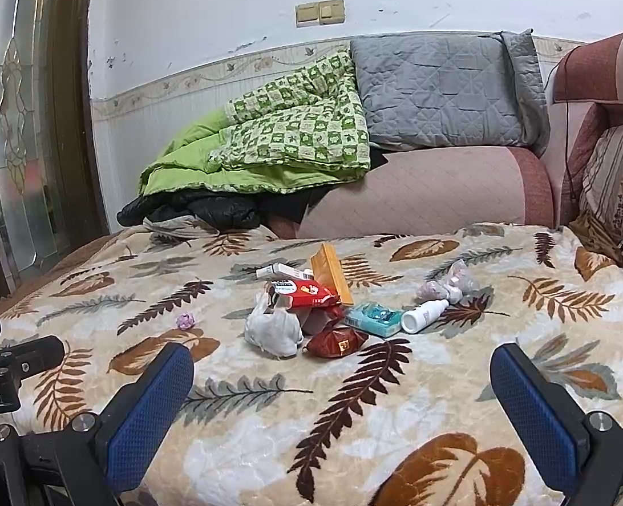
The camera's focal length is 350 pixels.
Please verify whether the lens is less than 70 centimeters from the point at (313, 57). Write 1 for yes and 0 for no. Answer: 0
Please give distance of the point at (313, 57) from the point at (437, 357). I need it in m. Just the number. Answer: 1.049
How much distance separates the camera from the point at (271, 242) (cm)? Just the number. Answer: 89.7
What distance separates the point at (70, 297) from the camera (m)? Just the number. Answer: 0.621
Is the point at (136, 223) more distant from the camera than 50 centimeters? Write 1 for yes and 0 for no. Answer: 1
